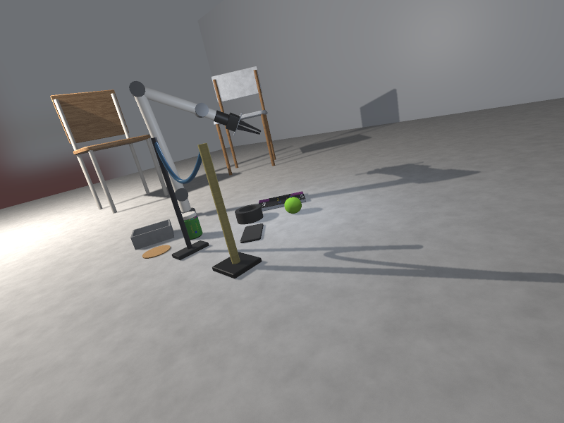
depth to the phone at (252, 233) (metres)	1.073
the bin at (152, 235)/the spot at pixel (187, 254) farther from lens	bin at (152, 235)
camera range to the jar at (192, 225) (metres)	1.159
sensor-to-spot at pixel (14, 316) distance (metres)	0.862
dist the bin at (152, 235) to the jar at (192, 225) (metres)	0.194
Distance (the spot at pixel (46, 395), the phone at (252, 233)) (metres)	0.669
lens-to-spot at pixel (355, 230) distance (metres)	0.925
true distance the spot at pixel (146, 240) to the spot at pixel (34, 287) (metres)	0.389
